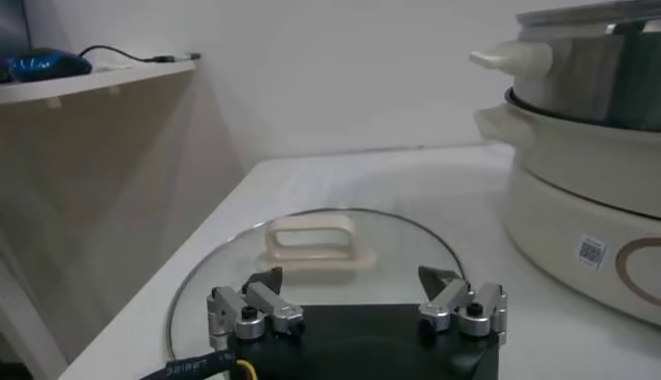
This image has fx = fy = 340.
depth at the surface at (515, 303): 29 centimeters
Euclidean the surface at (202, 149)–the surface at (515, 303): 64 centimeters
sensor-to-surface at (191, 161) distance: 73 centimeters
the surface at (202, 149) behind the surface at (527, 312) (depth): 44 centimeters
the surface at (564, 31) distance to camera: 23 centimeters
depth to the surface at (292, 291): 33 centimeters
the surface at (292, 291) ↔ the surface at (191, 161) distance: 51 centimeters
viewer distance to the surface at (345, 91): 64 centimeters
